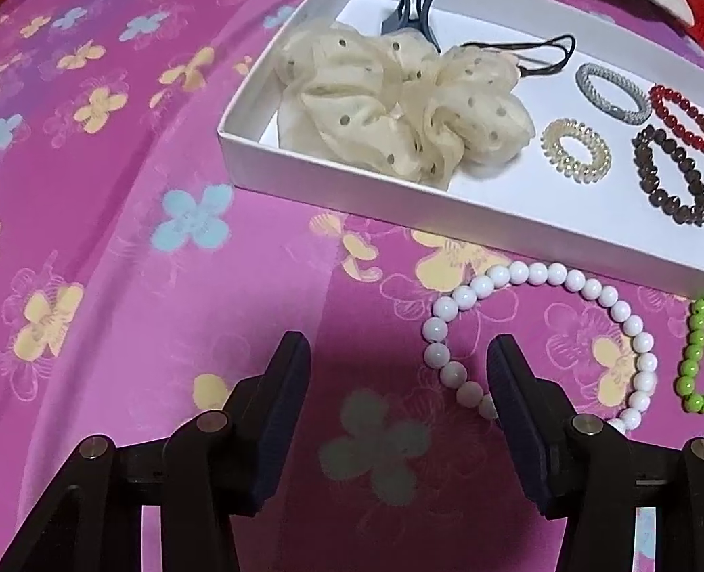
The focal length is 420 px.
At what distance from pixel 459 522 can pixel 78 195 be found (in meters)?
0.220

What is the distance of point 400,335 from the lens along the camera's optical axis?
0.154 metres

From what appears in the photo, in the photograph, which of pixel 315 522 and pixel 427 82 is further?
pixel 427 82

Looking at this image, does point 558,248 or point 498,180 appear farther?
point 498,180

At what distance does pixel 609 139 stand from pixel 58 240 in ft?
1.007

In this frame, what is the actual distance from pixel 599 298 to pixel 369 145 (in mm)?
119

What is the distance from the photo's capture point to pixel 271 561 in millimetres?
118

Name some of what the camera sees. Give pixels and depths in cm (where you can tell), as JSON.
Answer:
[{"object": "cream scrunchie", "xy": [403, 107], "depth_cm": 15.6}, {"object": "white bead bracelet", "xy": [545, 338]}, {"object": "white tray", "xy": [538, 209]}]

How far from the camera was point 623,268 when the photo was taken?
6.06 inches

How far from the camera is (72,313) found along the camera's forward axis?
15.0 centimetres

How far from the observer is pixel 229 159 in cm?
16.0

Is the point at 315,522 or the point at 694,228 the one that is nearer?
the point at 315,522

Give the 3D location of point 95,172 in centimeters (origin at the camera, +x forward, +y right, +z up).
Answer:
(18.1, -13.5, 5.4)

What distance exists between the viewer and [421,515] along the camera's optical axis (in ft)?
0.416

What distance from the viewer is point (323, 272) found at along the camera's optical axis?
16.4cm

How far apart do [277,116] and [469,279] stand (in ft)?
0.406

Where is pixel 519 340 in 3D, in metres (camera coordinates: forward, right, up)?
(0.154, 0.065, -0.023)

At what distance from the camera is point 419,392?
0.145m
